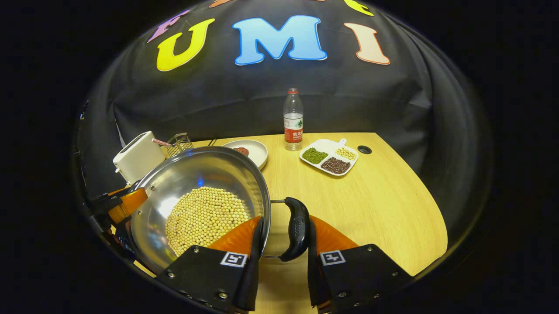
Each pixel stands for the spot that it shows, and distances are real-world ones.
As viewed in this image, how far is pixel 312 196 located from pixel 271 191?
0.336 ft

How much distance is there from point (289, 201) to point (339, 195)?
0.695 feet

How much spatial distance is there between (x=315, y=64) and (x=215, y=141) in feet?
1.844

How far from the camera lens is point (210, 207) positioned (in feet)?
0.685

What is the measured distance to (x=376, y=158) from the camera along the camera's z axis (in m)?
0.397

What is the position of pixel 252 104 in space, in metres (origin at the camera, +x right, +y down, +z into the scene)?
(-0.112, -0.252, 0.508)

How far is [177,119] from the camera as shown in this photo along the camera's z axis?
530 millimetres

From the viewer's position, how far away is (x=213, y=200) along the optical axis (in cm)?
22.0

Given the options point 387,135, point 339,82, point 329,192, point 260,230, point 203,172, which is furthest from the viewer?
point 387,135

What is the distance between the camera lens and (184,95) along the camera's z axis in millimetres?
455

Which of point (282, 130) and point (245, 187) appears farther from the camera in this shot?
point (282, 130)

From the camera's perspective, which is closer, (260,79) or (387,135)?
(260,79)

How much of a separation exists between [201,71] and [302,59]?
40.5 cm

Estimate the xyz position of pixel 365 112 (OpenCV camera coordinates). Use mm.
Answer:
(364, -234, 489)

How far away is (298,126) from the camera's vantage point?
1.383 feet

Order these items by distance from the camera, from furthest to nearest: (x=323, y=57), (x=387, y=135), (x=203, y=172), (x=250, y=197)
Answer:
(x=387, y=135) > (x=323, y=57) > (x=203, y=172) > (x=250, y=197)

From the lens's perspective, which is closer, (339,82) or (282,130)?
(339,82)

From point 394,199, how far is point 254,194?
33.9 cm

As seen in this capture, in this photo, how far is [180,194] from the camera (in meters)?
0.227

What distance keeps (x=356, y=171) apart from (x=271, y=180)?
0.244 metres

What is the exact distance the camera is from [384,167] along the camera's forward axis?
35.8cm

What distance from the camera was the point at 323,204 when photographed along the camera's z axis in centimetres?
29.0

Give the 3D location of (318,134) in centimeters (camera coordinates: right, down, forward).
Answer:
(16.0, -12.1, 56.5)
